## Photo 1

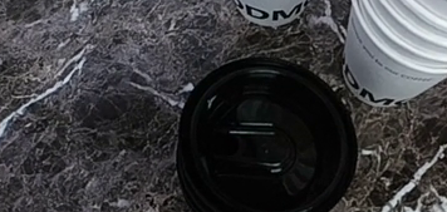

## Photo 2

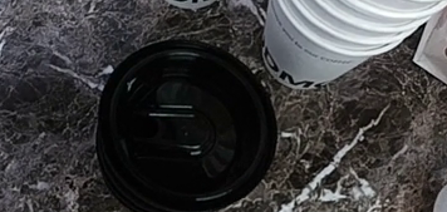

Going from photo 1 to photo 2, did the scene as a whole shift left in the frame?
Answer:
Yes
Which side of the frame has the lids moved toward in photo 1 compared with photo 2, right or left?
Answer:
Right
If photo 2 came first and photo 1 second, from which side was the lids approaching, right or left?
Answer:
Left
